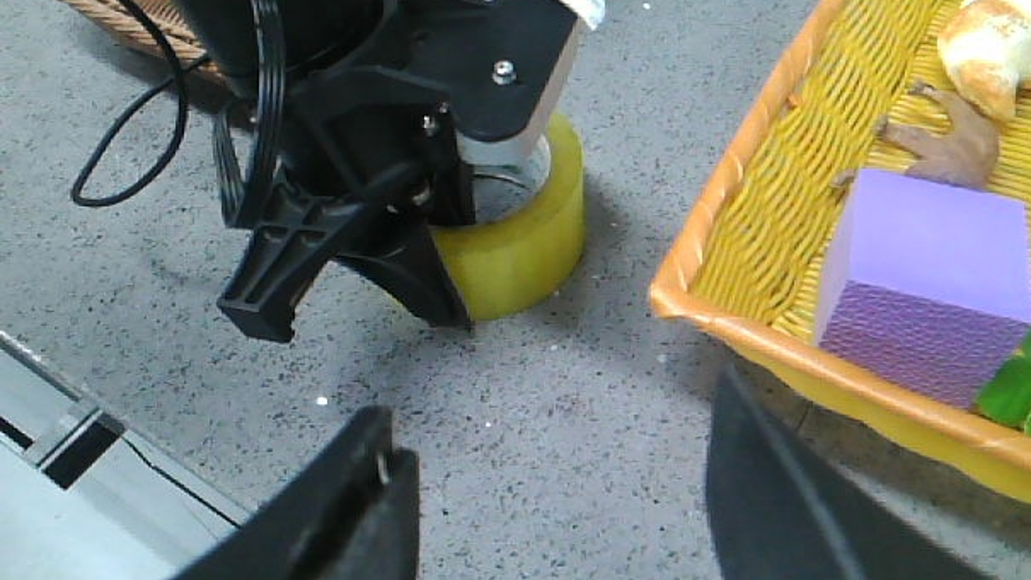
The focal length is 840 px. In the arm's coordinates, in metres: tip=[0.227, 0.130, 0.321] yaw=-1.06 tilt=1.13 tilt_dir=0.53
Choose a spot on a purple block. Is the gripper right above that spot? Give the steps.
Purple block: at (929, 285)
Where the gripper would land: below the picture
Offset right in the picture: about 0.122 m
Offset up in the picture: about 0.129 m
Picture right, in the arm's axes = (cos(yaw), sin(yaw)) = (cos(-1.06), sin(-1.06)) = (0.489, -0.872)
Picture up, in the arm's axes = (-sin(yaw), cos(yaw)) = (0.872, 0.489)
Move = offset right * picture right + offset up * picture up = 0.122 * (0.489, -0.872) + 0.129 * (0.872, 0.489) = (0.172, -0.043) m
Goal = tip + move = (0.227, 0.130) + (0.172, -0.043) = (0.399, 0.087) m
Length of the move = sqrt(0.172^2 + (-0.043)^2) = 0.177 m
Lined up (within 0.02 m)? 0.177 >= 0.02, so no
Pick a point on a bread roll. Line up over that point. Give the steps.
Bread roll: at (1014, 29)
Where the gripper would land: below the picture
Offset right in the picture: about 0.221 m
Offset up in the picture: about 0.300 m
Picture right, in the arm's axes = (cos(yaw), sin(yaw)) = (cos(-1.06), sin(-1.06)) = (0.489, -0.872)
Picture up, in the arm's axes = (-sin(yaw), cos(yaw)) = (0.872, 0.489)
Move = offset right * picture right + offset up * picture up = 0.221 * (0.489, -0.872) + 0.300 * (0.872, 0.489) = (0.370, -0.046) m
Goal = tip + move = (0.227, 0.130) + (0.370, -0.046) = (0.597, 0.084) m
Length of the move = sqrt(0.370^2 + (-0.046)^2) = 0.373 m
Lined up before the move (within 0.02 m)? 0.373 >= 0.02, so no
